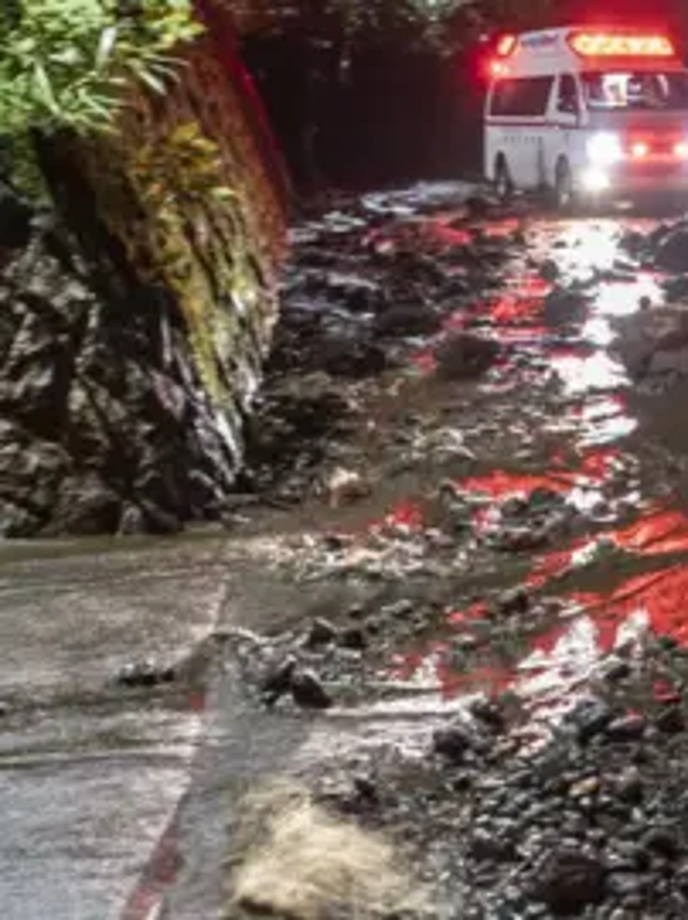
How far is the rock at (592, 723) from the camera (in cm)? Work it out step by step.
Edge pixels: (609, 702), (574, 739)
Actual size ≈ 15.4 cm
Size in pixels = √((609 - 574)² + (739 - 702)²) = 51 px
Focal length ≈ 1400 px
Depth = focal length · actual size / size in pixels = 1400 · 15.4 / 51 = 422.7 cm
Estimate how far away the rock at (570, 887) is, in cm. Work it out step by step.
Edge pixels: (533, 883), (608, 883)
Actual size ≈ 18.0 cm
Size in pixels = 608 - 533 = 75 px
Depth = focal length · actual size / size in pixels = 1400 · 18.0 / 75 = 336.0 cm
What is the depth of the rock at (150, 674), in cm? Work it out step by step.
Edge pixels: (116, 674), (178, 674)
Actual size ≈ 20.6 cm
Size in pixels = 178 - 116 = 62 px
Depth = focal length · actual size / size in pixels = 1400 · 20.6 / 62 = 465.2 cm
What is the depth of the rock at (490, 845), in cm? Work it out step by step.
Edge pixels: (468, 845), (516, 850)
Actual size ≈ 12.3 cm
Size in pixels = √((516 - 468)² + (850 - 845)²) = 48 px
Depth = focal length · actual size / size in pixels = 1400 · 12.3 / 48 = 358.8 cm
